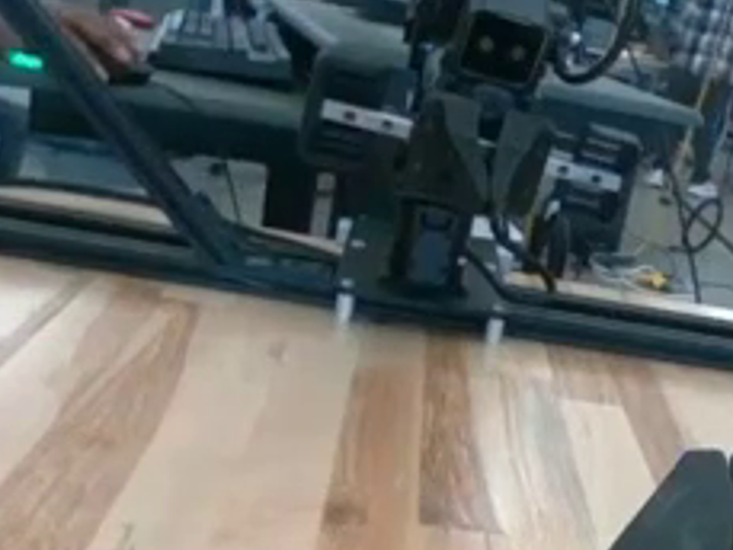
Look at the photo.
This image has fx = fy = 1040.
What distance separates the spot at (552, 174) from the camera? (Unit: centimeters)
roughly 61.0 centimeters
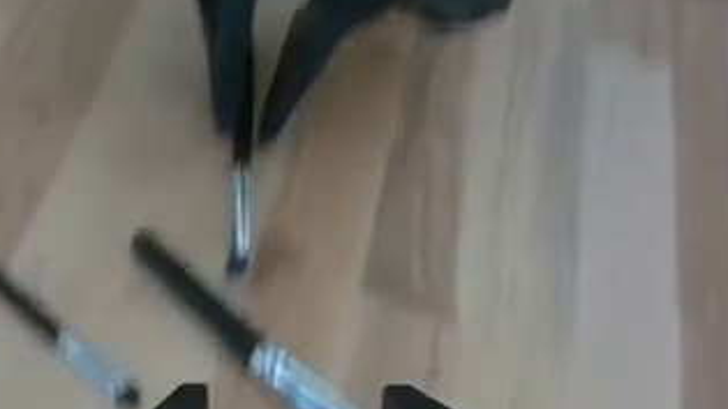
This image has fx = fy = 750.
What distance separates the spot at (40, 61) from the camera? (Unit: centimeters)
roughly 32.2 centimeters
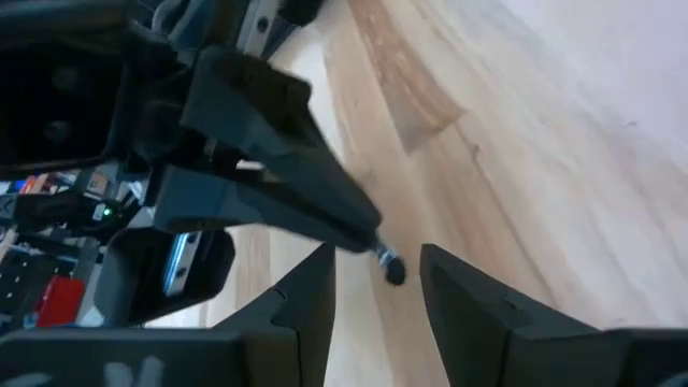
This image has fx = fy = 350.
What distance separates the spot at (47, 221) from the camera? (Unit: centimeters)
roughly 58.6 centimeters
